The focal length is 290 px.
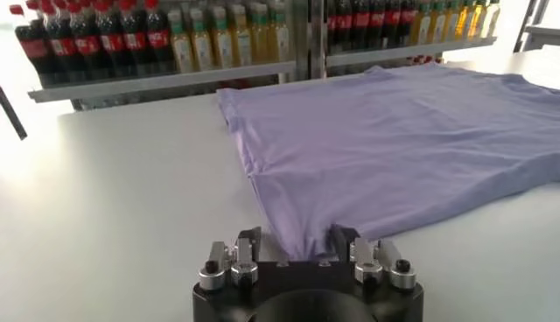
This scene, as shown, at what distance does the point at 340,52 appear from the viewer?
1.138 metres

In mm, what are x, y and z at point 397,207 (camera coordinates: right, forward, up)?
(113, 276, -40)

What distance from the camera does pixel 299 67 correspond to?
42.38 inches

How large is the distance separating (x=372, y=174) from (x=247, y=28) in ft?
2.907

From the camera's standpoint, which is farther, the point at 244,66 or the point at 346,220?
the point at 244,66

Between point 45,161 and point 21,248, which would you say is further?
point 45,161

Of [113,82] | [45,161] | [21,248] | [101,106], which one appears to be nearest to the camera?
[21,248]

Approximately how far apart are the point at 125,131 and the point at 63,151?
0.082 meters

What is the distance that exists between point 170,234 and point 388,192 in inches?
8.26

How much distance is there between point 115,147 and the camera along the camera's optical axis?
389mm

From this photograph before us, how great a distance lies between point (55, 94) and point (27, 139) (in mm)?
636

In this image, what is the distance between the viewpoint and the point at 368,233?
25.4cm

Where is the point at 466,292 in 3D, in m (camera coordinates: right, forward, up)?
(0.126, 0.192, -0.085)

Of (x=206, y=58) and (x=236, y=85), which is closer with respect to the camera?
(x=206, y=58)

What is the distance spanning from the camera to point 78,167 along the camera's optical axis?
349 mm

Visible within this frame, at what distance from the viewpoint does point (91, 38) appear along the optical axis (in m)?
0.887

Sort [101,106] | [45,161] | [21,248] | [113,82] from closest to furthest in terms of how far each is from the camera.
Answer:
[21,248] < [45,161] < [113,82] < [101,106]

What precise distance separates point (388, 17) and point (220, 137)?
104.4cm

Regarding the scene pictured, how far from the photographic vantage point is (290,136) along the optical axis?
38.8cm

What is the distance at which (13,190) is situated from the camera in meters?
0.314

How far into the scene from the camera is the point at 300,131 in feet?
1.312

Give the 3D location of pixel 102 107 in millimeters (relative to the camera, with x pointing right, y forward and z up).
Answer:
(-722, 1167, 238)

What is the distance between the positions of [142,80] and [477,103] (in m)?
0.941
